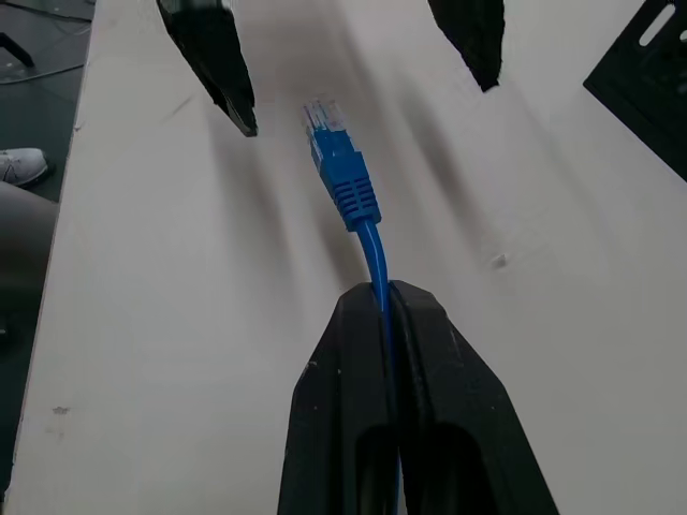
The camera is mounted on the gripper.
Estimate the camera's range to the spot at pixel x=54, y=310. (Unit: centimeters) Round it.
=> Roughly 14 cm.
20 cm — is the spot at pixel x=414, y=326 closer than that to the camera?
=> Yep.
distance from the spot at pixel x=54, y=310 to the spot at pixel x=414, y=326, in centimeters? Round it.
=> Roughly 13 cm.
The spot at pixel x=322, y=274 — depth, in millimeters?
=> Roughly 163 mm.
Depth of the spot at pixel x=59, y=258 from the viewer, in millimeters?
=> Roughly 154 mm.
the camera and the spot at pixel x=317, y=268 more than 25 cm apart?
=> Nope.
